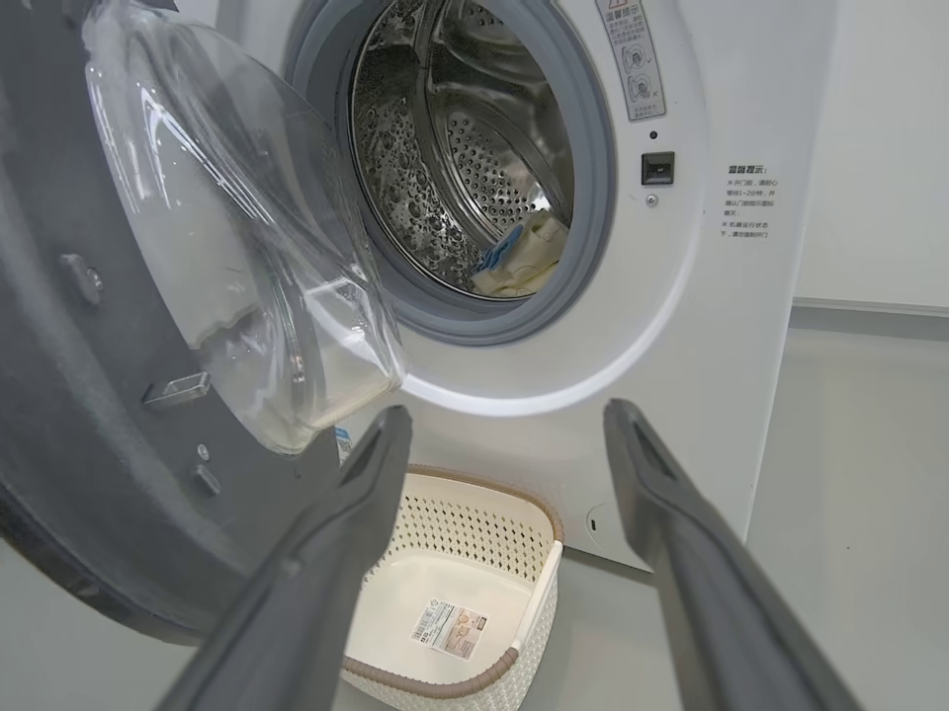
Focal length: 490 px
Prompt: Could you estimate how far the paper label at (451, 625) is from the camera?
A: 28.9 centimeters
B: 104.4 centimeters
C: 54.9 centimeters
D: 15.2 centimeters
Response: C

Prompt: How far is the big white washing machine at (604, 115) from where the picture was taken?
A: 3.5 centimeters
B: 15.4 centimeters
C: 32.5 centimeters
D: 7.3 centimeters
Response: C

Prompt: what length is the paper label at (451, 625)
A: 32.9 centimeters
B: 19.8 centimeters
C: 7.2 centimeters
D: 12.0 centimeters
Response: C

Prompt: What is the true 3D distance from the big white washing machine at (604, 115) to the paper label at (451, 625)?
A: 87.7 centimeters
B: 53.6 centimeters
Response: B

